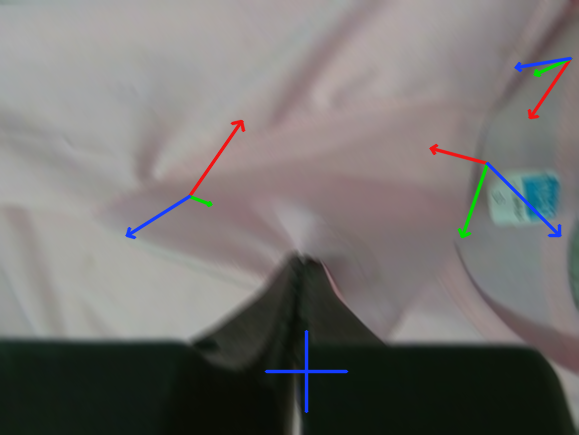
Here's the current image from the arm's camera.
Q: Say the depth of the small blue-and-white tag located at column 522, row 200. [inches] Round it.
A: around 8 inches
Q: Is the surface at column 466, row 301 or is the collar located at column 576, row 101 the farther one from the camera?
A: the surface at column 466, row 301
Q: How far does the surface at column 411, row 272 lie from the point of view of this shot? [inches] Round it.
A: around 8 inches
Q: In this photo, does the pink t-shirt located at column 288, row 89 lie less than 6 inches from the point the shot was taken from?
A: no
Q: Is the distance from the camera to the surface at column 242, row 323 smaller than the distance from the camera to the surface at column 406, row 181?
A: yes
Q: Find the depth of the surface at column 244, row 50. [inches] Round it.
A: around 9 inches
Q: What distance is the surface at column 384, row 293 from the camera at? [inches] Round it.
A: around 8 inches
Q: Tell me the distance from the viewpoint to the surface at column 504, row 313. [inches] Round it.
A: around 9 inches
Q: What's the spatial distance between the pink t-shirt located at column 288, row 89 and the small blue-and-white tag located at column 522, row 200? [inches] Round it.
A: around 5 inches
